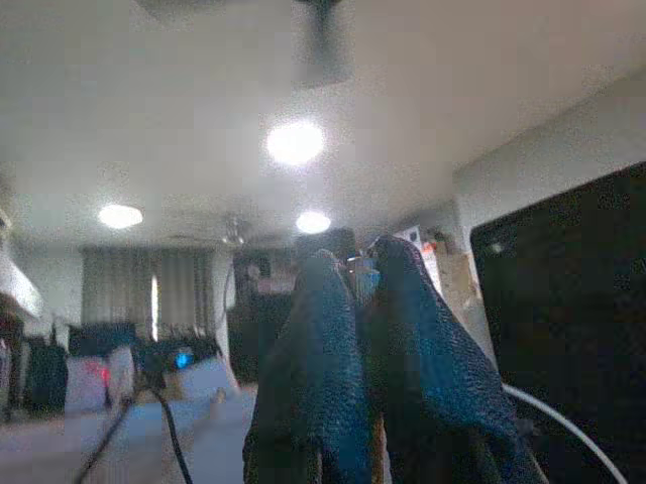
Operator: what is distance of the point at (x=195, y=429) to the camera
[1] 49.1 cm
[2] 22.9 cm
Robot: [1]
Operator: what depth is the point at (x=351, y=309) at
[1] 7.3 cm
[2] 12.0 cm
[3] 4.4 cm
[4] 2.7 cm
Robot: [1]
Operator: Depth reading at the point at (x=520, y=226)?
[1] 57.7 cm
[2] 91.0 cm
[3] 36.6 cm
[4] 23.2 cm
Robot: [1]
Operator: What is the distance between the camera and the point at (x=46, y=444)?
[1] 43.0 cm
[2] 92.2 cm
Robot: [1]
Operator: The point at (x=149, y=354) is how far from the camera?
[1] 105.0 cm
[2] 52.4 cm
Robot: [2]
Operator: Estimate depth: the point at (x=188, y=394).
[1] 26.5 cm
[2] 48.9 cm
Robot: [2]
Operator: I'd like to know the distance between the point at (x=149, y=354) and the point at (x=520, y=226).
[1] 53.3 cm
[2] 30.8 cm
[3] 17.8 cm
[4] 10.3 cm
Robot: [1]
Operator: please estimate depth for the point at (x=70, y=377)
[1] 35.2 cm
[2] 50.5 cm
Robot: [2]
